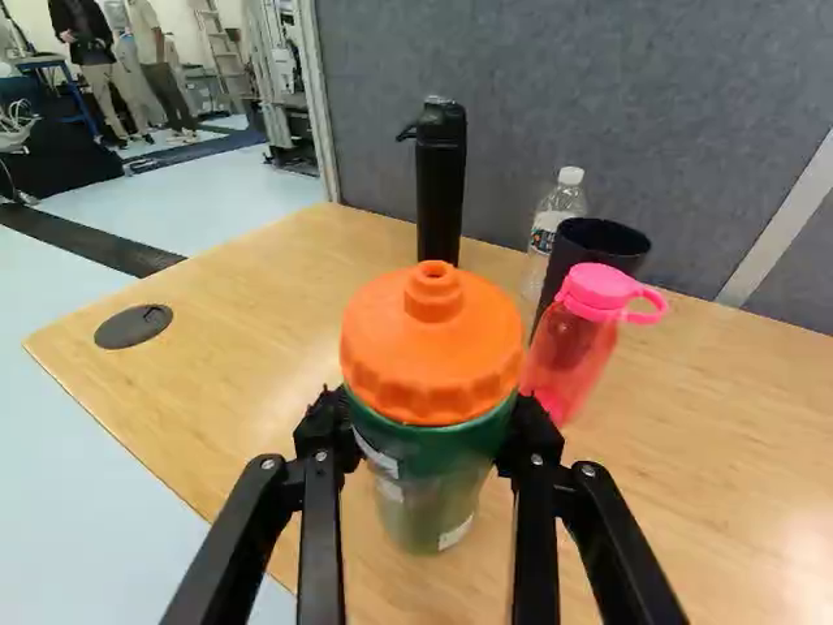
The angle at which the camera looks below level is 40°.
